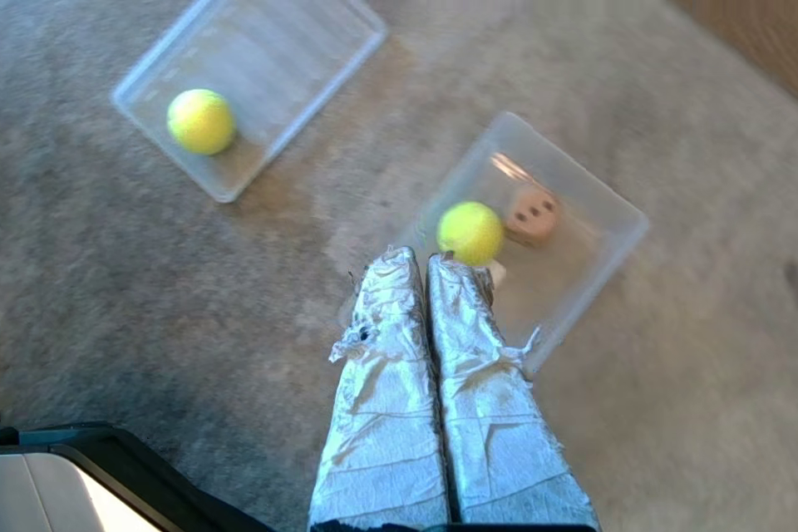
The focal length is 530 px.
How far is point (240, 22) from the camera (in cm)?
59.8
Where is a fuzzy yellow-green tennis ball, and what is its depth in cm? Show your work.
Position in the image: (201, 123)
Edges: (168, 122), (233, 122)
Size in pixels = 233 - 168 = 65 px
Physical size ≈ 6.6 cm
Depth = focal length · physical size / size in pixels = 530 · 6.6 / 65 = 53.8 cm
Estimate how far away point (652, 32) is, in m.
0.585
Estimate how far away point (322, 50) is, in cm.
59.4
